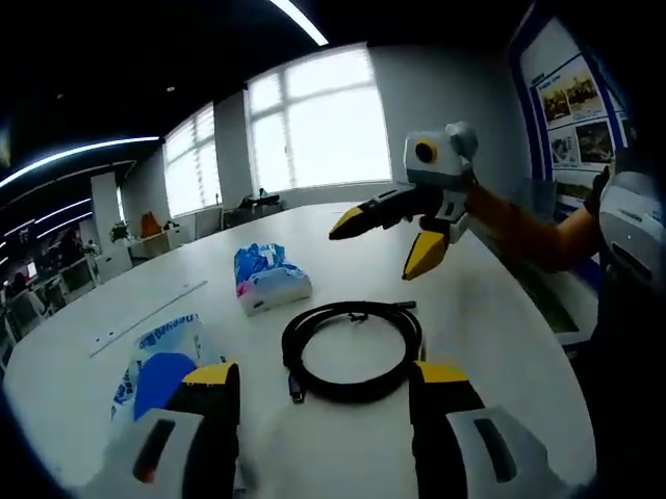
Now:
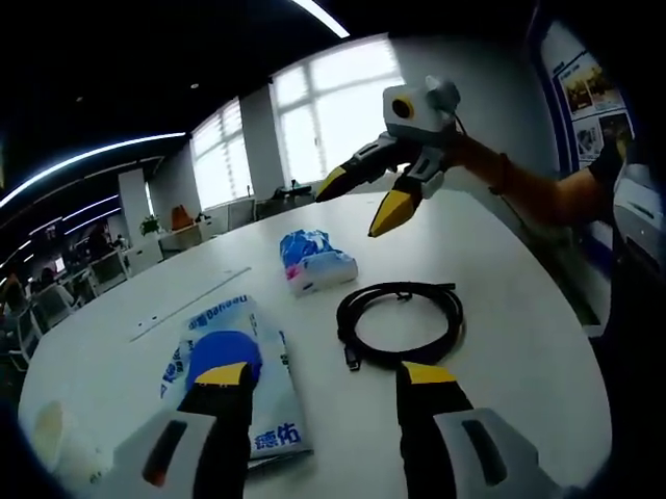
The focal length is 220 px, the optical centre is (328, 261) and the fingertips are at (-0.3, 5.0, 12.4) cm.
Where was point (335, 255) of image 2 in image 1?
[286, 271]
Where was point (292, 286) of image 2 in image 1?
[243, 304]
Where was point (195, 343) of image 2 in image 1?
[143, 364]
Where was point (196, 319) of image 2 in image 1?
[145, 338]
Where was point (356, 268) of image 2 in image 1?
[309, 285]
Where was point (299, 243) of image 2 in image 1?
[251, 258]
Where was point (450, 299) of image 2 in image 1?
[408, 321]
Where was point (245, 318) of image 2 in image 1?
[189, 339]
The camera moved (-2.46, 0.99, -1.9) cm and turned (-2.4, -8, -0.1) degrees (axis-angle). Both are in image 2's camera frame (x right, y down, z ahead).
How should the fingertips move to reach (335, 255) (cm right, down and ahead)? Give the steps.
Same point in image 1: (286, 271)
Lens distortion: small
Corrected for the turn = (286, 271) rotated by (2.4, 8, 0.1) degrees = (317, 262)
Shift in x = 317 - 335 = -18 px
Pixels from centre = 317 - 328 = -11 px
Depth = (focal length * move right - pixels from centre * move ahead) / shift = (220 * (-2.46) - (-11) * (-1.9)) / (-18) = (-541.2 - 20.9) / (-18) = -562.1 / (-18) = 31.2 cm
Right of the camera = (x - centre x) * depth / focal length = (335 - 328) * 31.2 / 220 = 1.0 cm
Down from the camera = (y - centre y) * depth / focal length = (255 - 261) * 31.2 / 220 = -0.9 cm
Offset = (right, down, depth) - fingertips = (1.0, -0.9, 31.2) - (-0.3, 5.0, 12.4) = (1.3, -5.9, 18.8) cm
Between the fingers? no
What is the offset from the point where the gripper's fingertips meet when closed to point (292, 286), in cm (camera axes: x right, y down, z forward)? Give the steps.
Same point in image 1: (243, 304)
Lens distortion: too large to triangulate
Depth ~ 30.4 cm
Right of the camera = (x - centre x) * depth / focal length = (292 - 328) * 30.4 / 220 = -5.0 cm
Down from the camera = (y - centre y) * depth / focal length = (286 - 261) * 30.4 / 220 = 3.5 cm
Offset = (right, down, depth) - fingertips = (-5.0, 3.5, 30.4) - (-0.3, 5.0, 12.4) = (-4.7, -1.5, 18.0) cm
Between the fingers? no
